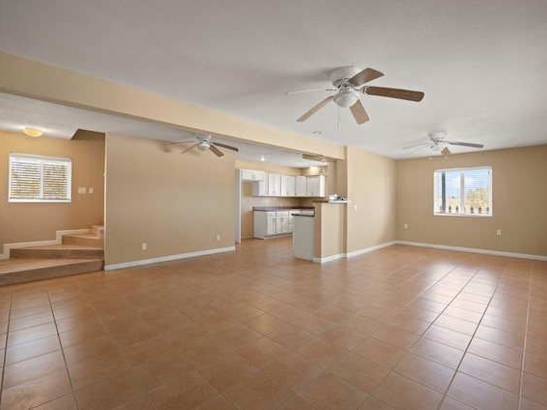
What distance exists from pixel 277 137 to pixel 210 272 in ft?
8.85

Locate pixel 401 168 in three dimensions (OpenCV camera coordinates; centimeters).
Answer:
(380, -107, 777)

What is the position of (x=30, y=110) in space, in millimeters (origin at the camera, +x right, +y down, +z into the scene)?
(-3445, -1344, 3821)

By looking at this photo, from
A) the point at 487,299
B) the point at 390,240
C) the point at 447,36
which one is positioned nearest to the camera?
the point at 447,36

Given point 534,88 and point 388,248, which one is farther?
point 388,248

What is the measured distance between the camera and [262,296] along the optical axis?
139 inches

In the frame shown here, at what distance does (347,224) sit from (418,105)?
10.1 ft

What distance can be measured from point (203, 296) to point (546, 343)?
3.62m

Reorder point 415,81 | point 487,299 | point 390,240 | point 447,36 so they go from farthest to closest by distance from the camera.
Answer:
point 390,240 > point 487,299 > point 415,81 > point 447,36

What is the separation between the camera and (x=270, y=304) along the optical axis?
10.7ft

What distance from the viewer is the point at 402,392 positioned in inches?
69.0

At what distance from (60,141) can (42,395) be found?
18.1ft

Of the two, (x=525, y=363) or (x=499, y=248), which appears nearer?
(x=525, y=363)

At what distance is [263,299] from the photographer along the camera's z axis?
3.43m

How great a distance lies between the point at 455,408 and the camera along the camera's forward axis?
1.60 meters

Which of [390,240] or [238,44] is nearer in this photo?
[238,44]

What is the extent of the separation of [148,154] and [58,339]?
3.76m

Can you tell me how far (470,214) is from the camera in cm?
661

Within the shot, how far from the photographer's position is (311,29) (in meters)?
1.95

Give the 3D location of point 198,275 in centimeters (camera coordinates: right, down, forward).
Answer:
(-128, 122, 456)

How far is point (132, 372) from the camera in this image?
1982 mm

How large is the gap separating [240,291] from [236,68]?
282 centimetres

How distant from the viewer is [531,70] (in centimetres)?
245
